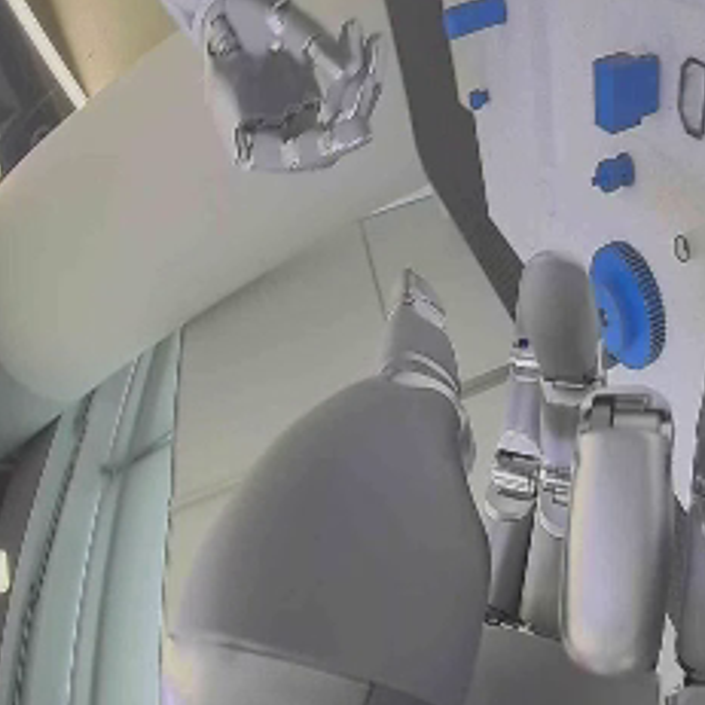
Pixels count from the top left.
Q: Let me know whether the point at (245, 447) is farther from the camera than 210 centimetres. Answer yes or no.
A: No.
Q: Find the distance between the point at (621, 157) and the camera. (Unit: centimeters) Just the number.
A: 15.5
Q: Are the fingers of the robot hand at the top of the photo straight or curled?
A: Curled
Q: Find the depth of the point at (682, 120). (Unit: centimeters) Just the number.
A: 10.9
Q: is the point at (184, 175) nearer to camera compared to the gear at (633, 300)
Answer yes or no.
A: No.
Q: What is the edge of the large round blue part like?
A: Ridged with small teeth
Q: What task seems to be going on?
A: A robot hand seems to be reaching for parts laid out on a table.
